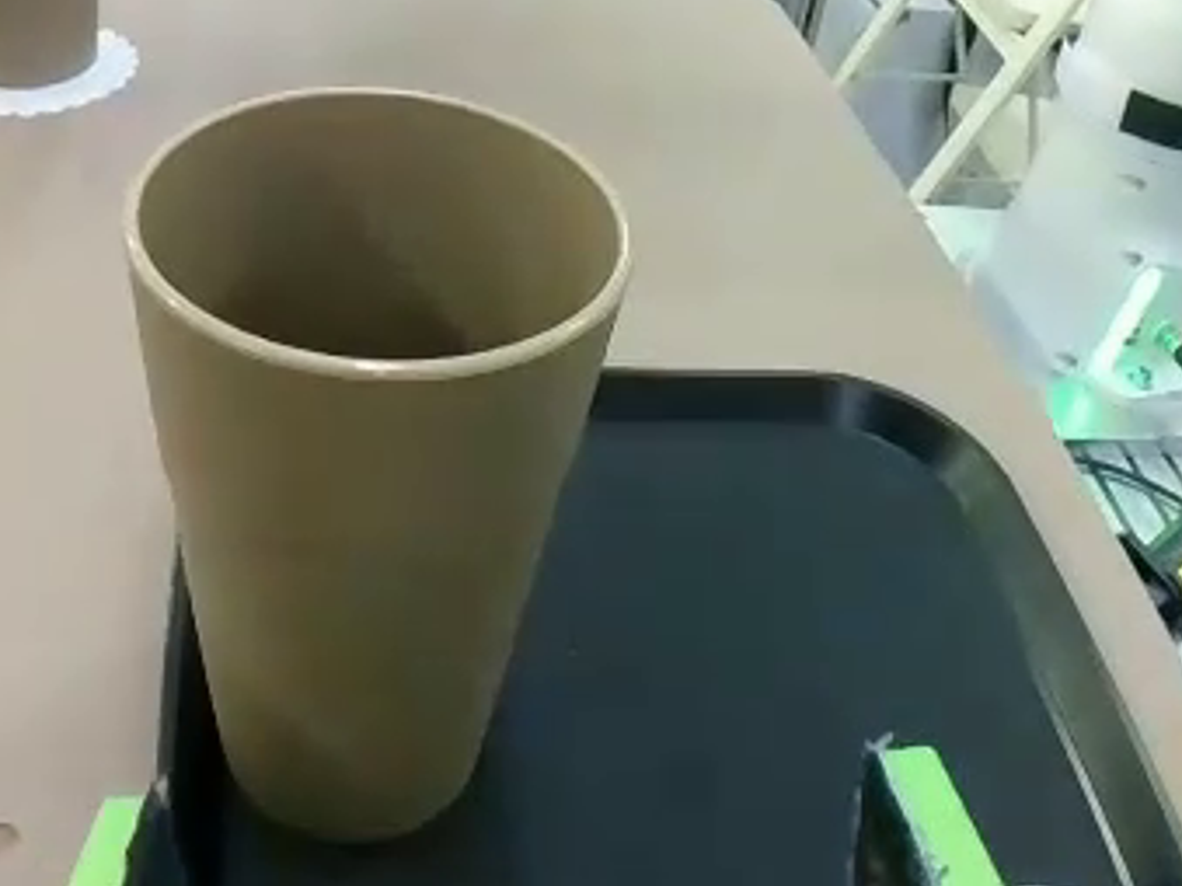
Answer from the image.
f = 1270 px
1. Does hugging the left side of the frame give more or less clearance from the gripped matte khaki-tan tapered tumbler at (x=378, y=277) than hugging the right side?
less
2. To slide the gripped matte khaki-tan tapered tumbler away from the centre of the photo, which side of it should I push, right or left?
right
